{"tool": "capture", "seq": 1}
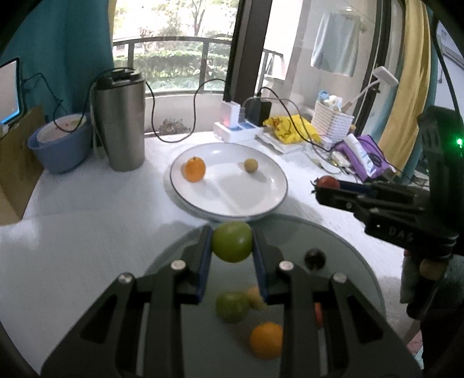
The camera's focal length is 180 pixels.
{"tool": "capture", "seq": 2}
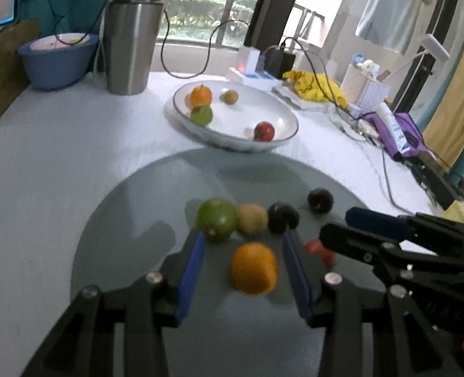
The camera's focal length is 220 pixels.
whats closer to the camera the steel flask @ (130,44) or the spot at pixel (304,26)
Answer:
The steel flask @ (130,44)
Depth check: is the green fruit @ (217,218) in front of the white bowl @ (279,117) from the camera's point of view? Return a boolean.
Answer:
True
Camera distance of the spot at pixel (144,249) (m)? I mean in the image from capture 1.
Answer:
~0.178 meters
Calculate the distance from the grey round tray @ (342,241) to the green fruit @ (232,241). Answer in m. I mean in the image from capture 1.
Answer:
~0.208 meters
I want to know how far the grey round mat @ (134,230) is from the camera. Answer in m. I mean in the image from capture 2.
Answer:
~0.159 meters
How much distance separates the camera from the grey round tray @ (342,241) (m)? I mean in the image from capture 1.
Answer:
~0.218 meters
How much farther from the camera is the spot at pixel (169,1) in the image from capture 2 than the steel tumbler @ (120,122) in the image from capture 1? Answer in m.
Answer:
1.028 meters
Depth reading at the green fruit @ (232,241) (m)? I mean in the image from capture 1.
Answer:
~0.104 meters
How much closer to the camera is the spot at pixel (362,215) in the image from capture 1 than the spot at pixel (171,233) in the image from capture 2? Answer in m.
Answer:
0.060 meters
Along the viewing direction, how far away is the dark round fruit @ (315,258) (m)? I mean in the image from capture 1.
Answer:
~0.174 meters
